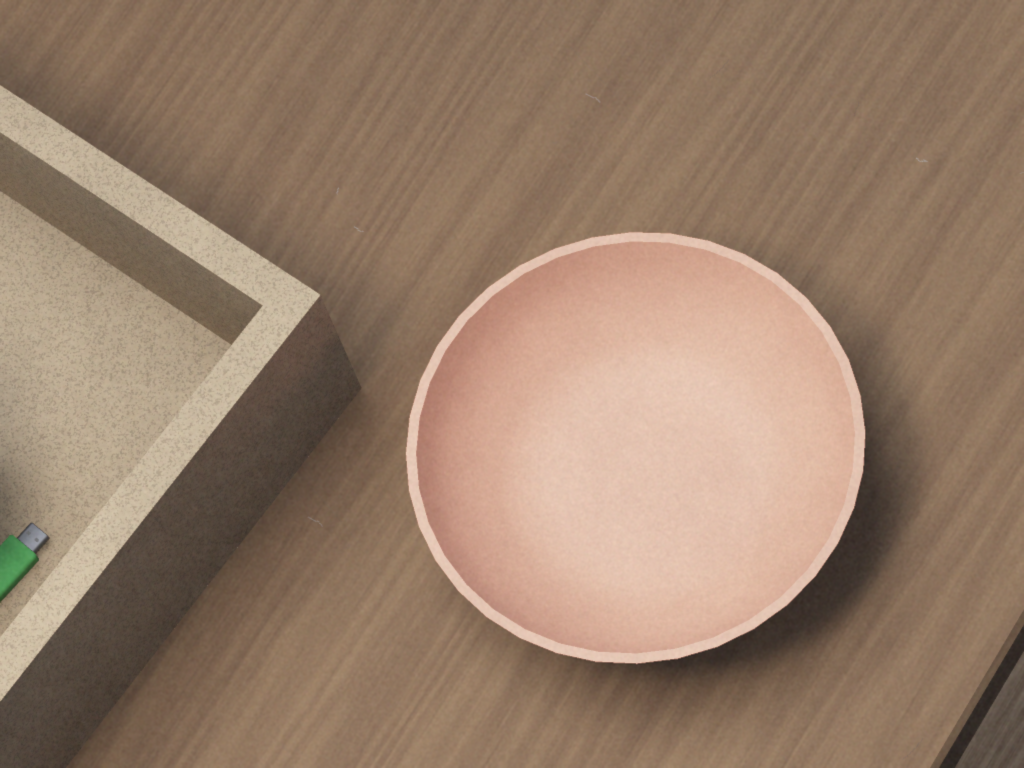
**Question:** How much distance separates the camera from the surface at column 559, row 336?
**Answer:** 1.176 m

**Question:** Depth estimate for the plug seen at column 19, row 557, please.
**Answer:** 1.178 m

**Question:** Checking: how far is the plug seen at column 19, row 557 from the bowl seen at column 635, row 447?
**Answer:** 0.194 m

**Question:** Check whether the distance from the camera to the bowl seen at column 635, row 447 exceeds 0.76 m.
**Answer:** Yes

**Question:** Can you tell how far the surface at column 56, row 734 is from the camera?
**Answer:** 1.138 m

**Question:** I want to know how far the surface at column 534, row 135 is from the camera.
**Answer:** 1.218 m

